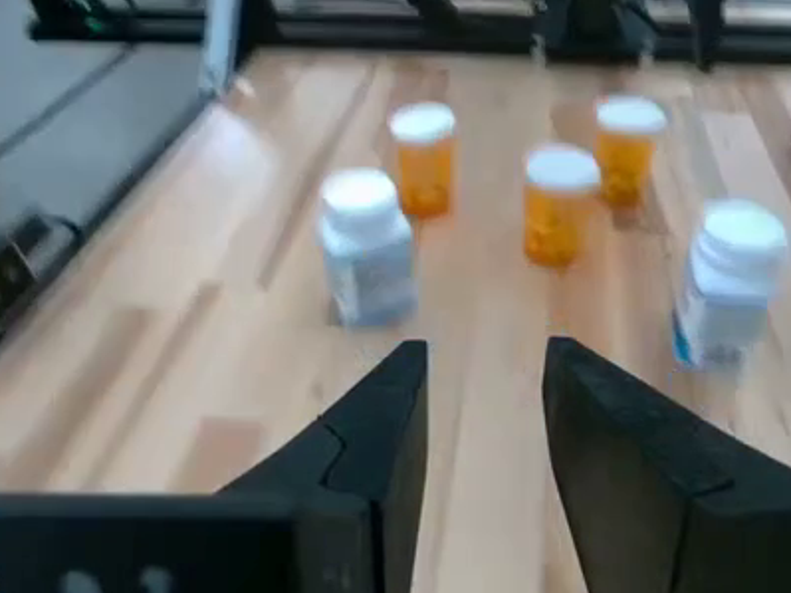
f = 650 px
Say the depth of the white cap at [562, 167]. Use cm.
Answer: 39 cm.
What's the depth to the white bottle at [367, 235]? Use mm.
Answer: 347 mm.
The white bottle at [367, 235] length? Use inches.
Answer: 4 in.
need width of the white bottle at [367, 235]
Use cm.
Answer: 5 cm.
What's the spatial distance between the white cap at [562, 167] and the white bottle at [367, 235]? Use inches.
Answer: 5 in.
